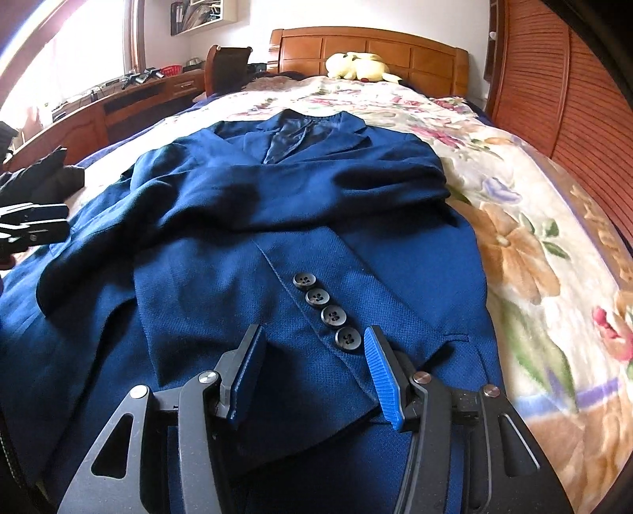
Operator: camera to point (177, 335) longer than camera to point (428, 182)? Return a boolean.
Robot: false
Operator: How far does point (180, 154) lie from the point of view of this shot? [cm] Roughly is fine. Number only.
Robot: 29
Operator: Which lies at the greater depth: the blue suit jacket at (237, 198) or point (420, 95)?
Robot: point (420, 95)
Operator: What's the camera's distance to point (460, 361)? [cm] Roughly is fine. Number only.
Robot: 10
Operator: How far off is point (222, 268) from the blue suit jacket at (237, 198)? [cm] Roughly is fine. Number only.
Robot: 7
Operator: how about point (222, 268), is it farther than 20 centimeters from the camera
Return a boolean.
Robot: false
